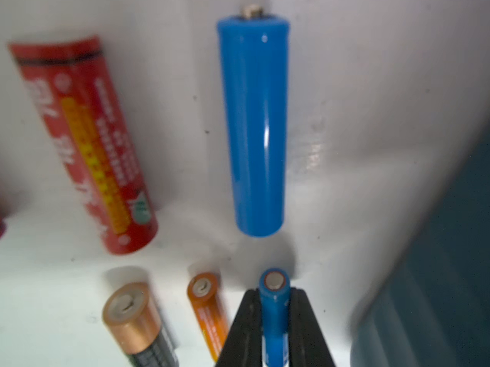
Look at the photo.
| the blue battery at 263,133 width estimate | 1.2 cm |
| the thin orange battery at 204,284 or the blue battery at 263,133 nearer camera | the blue battery |
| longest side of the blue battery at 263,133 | 4.9 cm |
